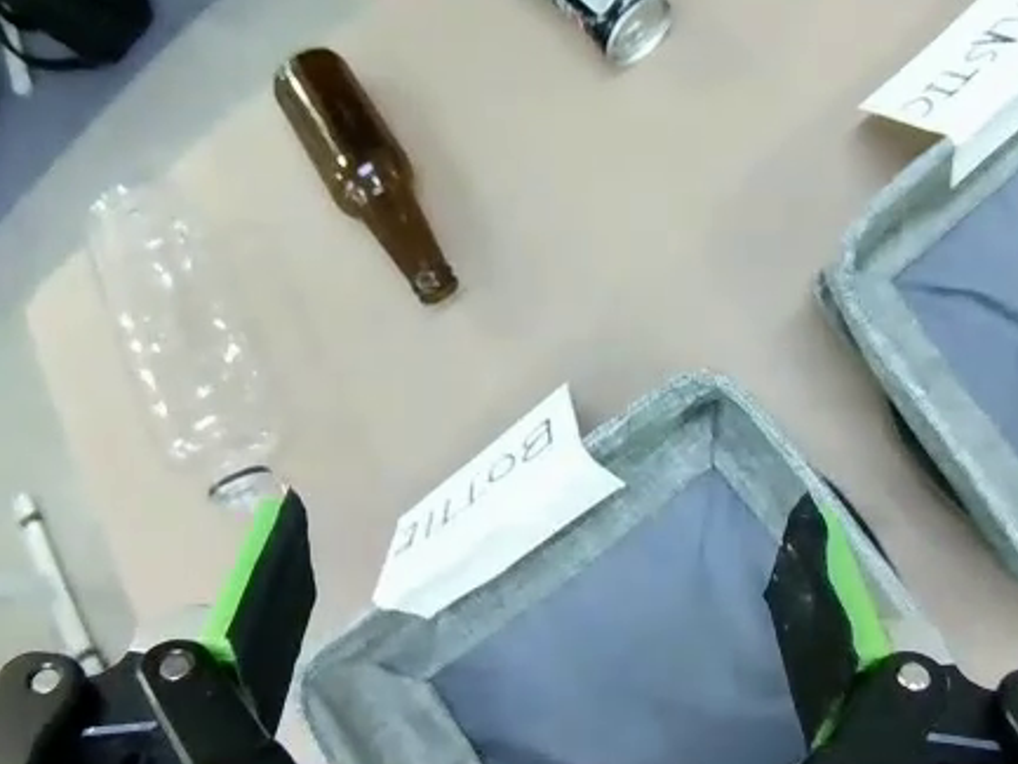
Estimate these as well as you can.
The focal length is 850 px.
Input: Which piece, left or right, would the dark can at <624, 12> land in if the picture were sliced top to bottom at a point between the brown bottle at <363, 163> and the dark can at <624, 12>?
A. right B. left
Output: A. right
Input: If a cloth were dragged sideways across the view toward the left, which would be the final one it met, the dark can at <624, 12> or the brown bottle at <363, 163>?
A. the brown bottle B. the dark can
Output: A. the brown bottle
